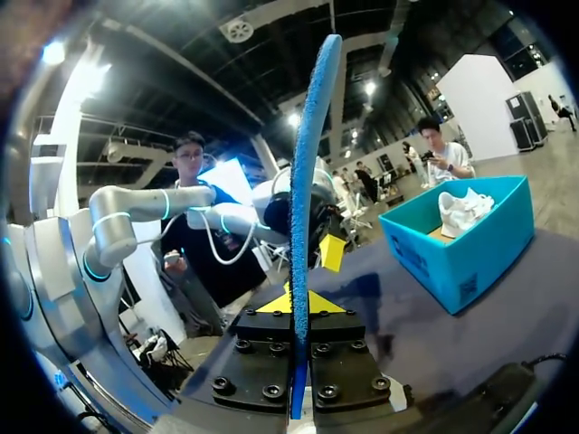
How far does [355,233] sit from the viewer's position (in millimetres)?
3824

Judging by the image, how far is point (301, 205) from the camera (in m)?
0.069

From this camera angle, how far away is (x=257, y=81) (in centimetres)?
421.4

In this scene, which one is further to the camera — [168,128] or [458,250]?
[168,128]

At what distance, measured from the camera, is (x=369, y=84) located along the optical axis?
5323mm

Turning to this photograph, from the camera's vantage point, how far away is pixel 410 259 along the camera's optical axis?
38.7 centimetres

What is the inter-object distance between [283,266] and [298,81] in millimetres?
5332

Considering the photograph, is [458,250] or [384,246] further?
[384,246]

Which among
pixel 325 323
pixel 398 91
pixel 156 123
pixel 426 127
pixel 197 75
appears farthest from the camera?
pixel 398 91

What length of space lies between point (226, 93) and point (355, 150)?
499.7 centimetres

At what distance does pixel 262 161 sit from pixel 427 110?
6382mm

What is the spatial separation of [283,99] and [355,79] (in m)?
2.639

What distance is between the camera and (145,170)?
14.693 ft

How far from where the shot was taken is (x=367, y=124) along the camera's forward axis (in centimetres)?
648.3

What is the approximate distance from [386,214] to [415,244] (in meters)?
0.255

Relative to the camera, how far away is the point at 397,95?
5.580 metres

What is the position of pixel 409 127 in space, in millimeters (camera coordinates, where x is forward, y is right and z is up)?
(5689, 4029, 3587)

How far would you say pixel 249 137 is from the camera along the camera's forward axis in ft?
20.446

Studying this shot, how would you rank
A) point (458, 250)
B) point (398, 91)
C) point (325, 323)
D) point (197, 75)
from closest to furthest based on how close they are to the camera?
point (325, 323), point (458, 250), point (197, 75), point (398, 91)

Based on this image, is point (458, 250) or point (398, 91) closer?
point (458, 250)

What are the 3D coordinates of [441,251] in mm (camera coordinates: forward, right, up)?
(221, 202, -43)

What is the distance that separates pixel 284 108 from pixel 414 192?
481.2 centimetres

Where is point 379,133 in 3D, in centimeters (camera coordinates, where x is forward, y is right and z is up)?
(635.5, 298.4, 343.7)
